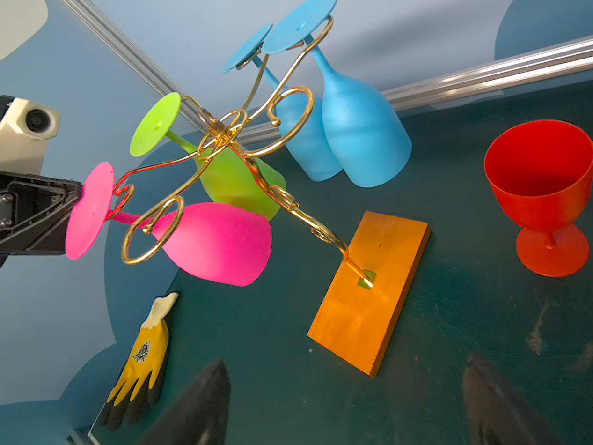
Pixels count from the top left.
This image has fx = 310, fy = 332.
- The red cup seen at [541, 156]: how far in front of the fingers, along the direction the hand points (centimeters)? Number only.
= 24.4
